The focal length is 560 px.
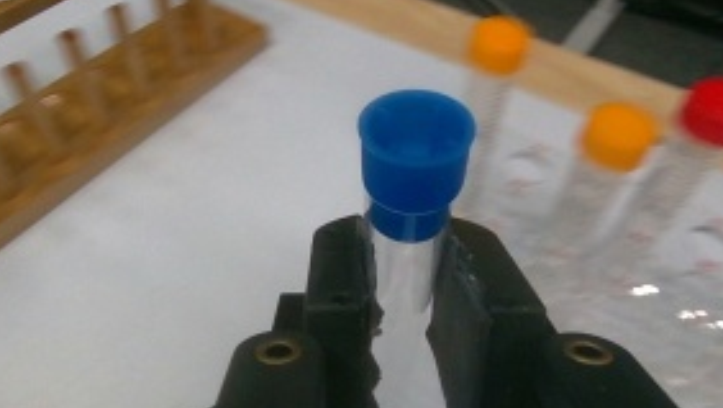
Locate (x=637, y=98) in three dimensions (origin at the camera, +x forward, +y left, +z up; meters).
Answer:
(0.409, -0.197, 0.075)

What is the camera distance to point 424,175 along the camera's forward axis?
0.222ft

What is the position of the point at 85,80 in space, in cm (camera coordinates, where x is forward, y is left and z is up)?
(28.0, 13.9, 6.2)

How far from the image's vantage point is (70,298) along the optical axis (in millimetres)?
255

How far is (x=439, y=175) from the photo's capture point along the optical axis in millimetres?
68

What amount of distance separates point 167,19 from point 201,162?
82 millimetres

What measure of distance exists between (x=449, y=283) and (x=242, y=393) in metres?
0.039

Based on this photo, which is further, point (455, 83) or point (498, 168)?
point (455, 83)

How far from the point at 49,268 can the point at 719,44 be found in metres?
1.784

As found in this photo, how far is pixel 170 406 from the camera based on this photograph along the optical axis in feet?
0.735

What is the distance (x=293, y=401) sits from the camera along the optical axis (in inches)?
2.33

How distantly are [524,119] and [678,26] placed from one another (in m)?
1.551

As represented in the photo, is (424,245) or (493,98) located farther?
(493,98)

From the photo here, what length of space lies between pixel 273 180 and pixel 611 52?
145.1cm

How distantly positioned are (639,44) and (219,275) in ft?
5.225

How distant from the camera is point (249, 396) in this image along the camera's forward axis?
6.0 cm

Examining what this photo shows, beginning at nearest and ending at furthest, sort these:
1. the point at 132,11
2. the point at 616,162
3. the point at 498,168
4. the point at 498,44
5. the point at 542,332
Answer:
the point at 542,332 < the point at 616,162 < the point at 498,44 < the point at 498,168 < the point at 132,11

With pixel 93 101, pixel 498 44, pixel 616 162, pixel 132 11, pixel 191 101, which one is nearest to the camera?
pixel 616 162

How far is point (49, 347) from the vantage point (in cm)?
23.8

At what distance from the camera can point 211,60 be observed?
13.89 inches

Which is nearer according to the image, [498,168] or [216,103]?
[498,168]

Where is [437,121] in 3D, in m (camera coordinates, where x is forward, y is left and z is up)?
(0.070, -0.009, 0.010)

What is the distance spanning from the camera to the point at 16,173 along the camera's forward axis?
28.2 centimetres
